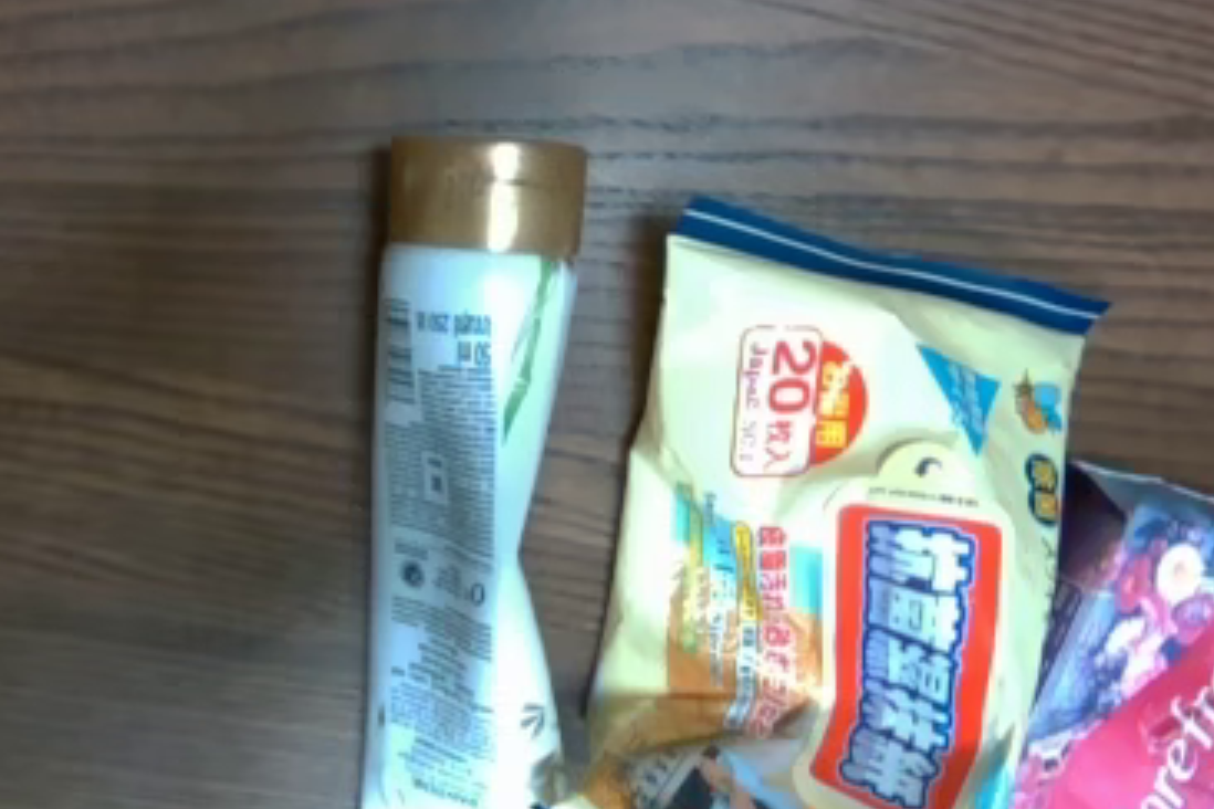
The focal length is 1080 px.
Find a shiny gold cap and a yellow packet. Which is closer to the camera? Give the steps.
Shiny gold cap: at (485, 193), depth ~ 24.5 cm
Yellow packet: at (847, 455), depth ~ 27.5 cm
Depths: 24.5 < 27.5
Answer: shiny gold cap
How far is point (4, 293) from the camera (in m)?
0.285
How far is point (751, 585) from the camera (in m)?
0.295
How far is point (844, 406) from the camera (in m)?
0.274
